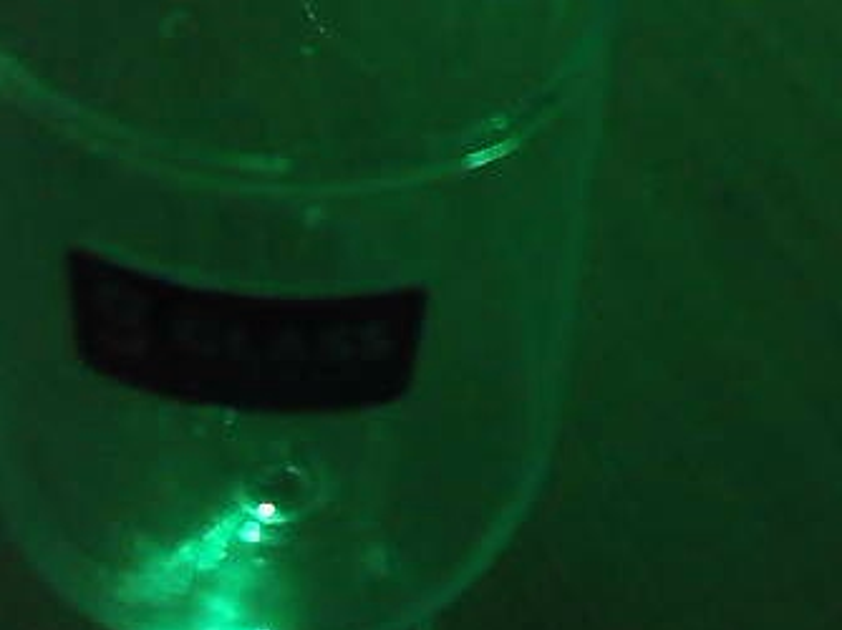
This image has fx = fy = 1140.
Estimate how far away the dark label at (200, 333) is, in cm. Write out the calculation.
Real size: about 2.8 cm
Opposite edges: (74, 319), (415, 357)
Size in pixels = sqrt((415 - 74)^2 + (357 - 319)^2) = 343 px
Distance from the camera = focal length * real size / size in pixels = 1140 * 2.8 / 343 = 9.3 cm
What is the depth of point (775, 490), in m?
0.323
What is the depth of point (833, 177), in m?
0.399
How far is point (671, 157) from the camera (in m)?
0.391
